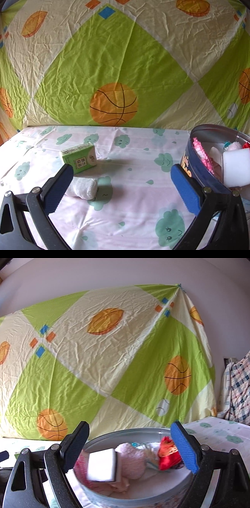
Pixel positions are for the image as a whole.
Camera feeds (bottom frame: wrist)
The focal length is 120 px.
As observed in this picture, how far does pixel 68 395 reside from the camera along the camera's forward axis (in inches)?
15.36

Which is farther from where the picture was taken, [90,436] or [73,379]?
[90,436]

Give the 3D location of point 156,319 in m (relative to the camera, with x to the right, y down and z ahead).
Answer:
(0.131, -0.282, 0.449)

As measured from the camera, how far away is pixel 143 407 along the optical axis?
45.4cm

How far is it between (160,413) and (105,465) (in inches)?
13.75

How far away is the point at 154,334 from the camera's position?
0.44 meters

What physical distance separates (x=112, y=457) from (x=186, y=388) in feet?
1.40

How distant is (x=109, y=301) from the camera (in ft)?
1.39

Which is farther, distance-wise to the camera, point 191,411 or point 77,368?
point 191,411

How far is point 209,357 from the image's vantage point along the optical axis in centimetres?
45.5

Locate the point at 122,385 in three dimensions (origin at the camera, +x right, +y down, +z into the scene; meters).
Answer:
(-0.010, 0.009, 0.431)

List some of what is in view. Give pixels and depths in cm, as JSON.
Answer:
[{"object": "sponge block", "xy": [102, 465], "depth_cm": 15.6}, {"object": "red pouch", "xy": [167, 455], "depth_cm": 17.8}]

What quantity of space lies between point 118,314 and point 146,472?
0.52m

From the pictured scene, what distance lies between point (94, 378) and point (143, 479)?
34.3 cm

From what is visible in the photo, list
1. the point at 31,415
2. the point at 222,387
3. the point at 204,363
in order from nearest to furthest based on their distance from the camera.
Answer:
the point at 31,415 → the point at 204,363 → the point at 222,387

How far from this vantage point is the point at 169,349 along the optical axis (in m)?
0.47

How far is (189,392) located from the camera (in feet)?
1.52

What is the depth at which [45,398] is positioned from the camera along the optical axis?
0.38 meters
